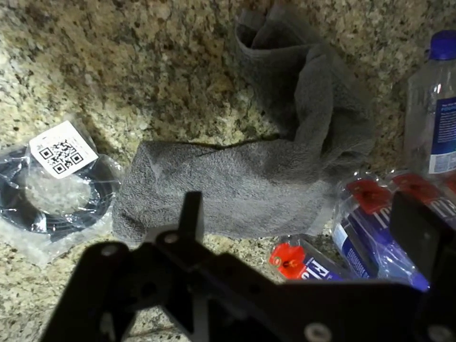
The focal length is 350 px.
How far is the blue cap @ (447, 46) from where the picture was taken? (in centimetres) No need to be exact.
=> 40 cm
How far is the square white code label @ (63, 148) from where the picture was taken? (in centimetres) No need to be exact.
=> 37 cm
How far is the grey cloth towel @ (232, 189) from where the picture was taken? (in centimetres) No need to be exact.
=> 35 cm
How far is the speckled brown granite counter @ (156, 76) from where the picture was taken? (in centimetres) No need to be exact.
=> 37 cm
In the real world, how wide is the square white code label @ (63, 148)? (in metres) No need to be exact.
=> 0.05 m
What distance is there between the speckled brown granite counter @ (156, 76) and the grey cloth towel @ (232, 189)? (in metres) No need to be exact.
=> 0.15 m
